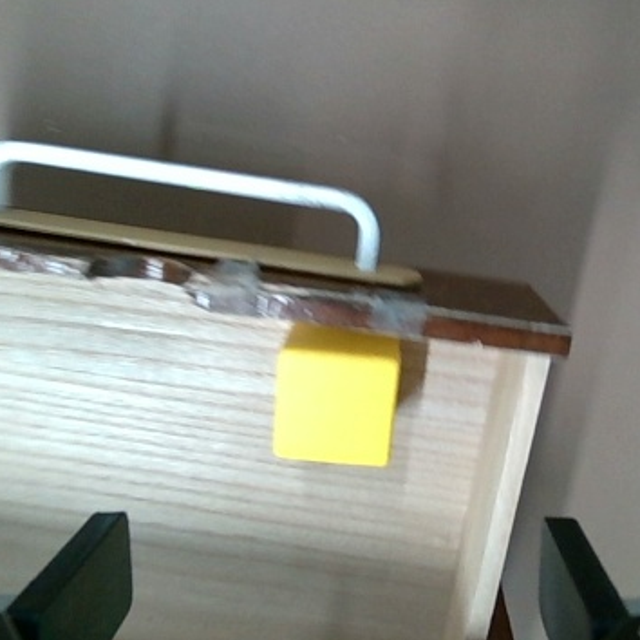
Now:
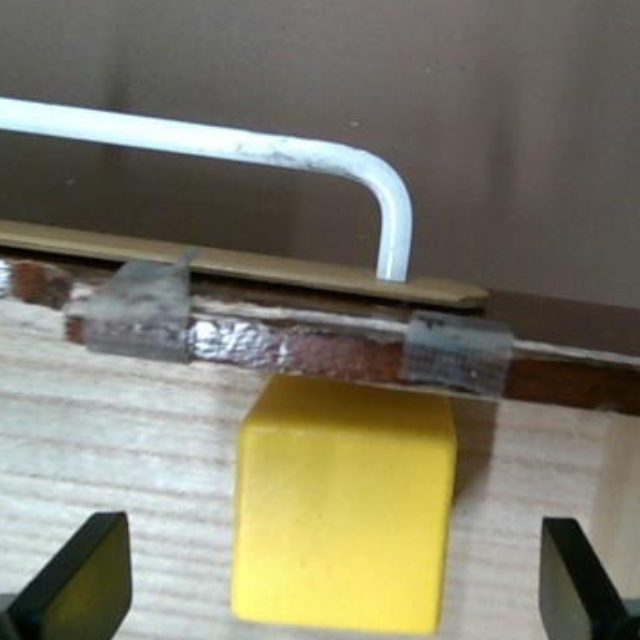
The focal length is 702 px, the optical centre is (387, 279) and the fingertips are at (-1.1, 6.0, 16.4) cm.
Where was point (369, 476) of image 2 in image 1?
[351, 383]
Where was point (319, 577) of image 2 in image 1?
[320, 442]
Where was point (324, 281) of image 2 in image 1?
[327, 270]
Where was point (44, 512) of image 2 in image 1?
[147, 404]
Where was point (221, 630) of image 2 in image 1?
[257, 477]
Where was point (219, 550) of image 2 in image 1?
[256, 428]
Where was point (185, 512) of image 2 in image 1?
[235, 404]
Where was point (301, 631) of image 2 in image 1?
[307, 476]
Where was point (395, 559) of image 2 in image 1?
[366, 424]
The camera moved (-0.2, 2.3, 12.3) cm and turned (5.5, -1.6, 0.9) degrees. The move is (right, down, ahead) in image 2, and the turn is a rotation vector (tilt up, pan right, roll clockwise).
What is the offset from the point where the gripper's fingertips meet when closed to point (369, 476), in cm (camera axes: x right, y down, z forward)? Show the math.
Same point in image 1: (351, 383)
Lens distortion: small, but the point shifts too little to triangulate reliably
Depth ≈ 15.5 cm
Right of the camera = (x − centre x) × depth / focal length = (369 − 387) × 15.5 / 702 = -0.4 cm
Down from the camera = (y − centre y) × depth / focal length = (476 − 279) × 15.5 / 702 = 4.3 cm
Offset = (right, down, depth) − fingertips = (-0.4, 4.3, 15.5) − (-1.1, 6.0, 16.4) = (0.7, -1.7, -0.9) cm
Between the fingers? maybe
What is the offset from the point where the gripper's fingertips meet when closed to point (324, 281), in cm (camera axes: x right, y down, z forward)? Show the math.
Same point in image 1: (327, 270)
Lens distortion: small
With the camera's turn undone = (327, 270) rotated by (-5.5, 1.6, -0.9) degrees = (347, 338)
Disparity in y = 338 − 281 = 57 px
Pixels from centre = 338 − 279 = 59 px
Depth = (focal length × move down − pixels from centre × move ahead) / disparity = (702 × 2.3 − 59 × 12.3) / 57 = (1614.6 − 725.7) / 57 = 888.9 / 57 = 15.6 cm
Right of the camera = (x − centre x) × depth / focal length = (324 − 387) × 15.6 / 702 = -1.4 cm
Down from the camera = (y − centre y) × depth / focal length = (281 − 279) × 15.6 / 702 = 0.0 cm
Offset = (right, down, depth) − fingertips = (-1.4, 0.0, 15.6) − (-1.1, 6.0, 16.4) = (-0.3, -6.0, -0.8) cm
Between the fingers? no
